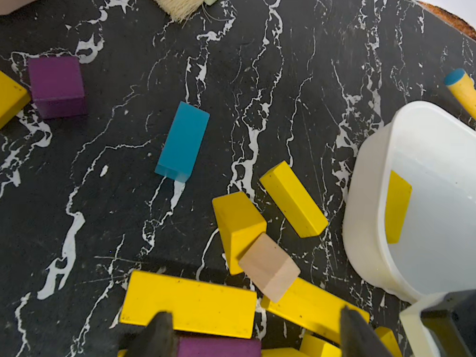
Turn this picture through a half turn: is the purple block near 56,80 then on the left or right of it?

right

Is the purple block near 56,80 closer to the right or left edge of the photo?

left

